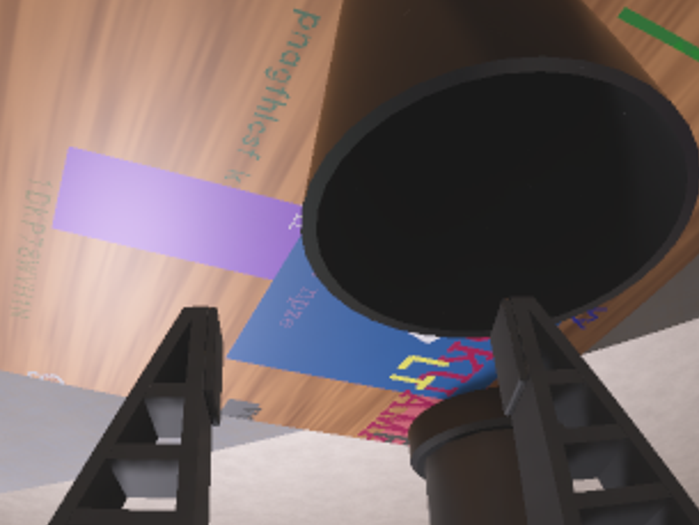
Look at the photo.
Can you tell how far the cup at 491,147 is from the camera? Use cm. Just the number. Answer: 20.1
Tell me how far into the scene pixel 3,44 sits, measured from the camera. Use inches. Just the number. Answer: 7.6
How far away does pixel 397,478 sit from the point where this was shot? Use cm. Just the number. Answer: 219.7
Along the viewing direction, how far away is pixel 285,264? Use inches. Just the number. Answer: 11.0
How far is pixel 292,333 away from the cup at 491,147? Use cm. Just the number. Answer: 14.6
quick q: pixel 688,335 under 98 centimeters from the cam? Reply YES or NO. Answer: NO
